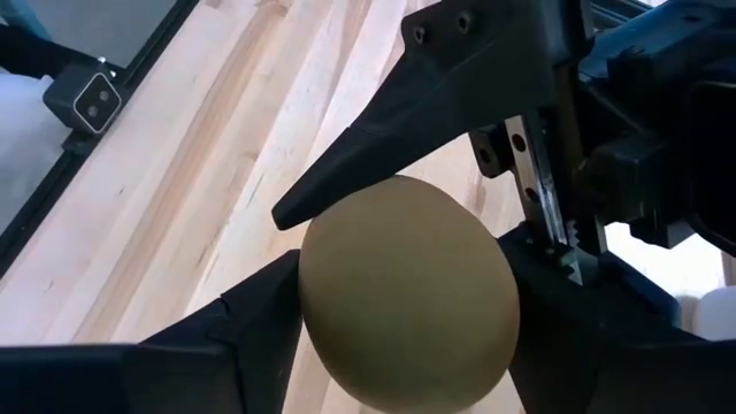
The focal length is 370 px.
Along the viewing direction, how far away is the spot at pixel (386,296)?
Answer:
73 millimetres
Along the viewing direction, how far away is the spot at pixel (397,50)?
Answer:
472 millimetres
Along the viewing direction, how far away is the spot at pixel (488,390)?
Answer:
79 millimetres
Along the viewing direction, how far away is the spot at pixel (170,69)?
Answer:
395 millimetres
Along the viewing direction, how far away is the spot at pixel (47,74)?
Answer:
364 millimetres
